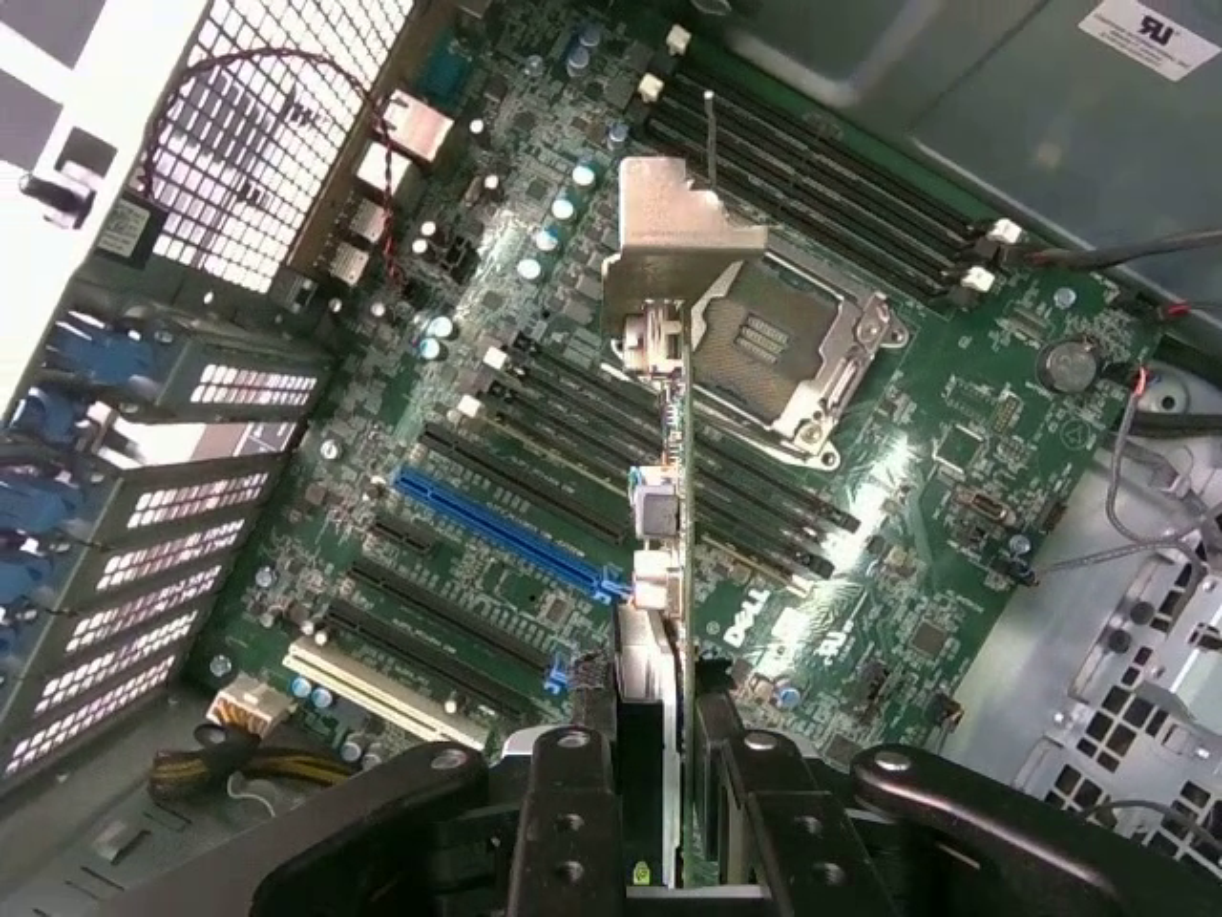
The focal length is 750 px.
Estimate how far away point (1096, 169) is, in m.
0.24
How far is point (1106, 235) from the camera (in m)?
0.28
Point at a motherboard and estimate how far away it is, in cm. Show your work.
Location: (426, 577)
Edge pixels: (328, 300), (991, 623)
Size in the image = √((991 - 328)² + (623 - 300)²) = 737 px
Physical size ≈ 29.4 cm
Depth = focal length × physical size / size in the image = 750 × 29.4 / 737 = 29.9 cm
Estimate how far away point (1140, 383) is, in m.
0.28
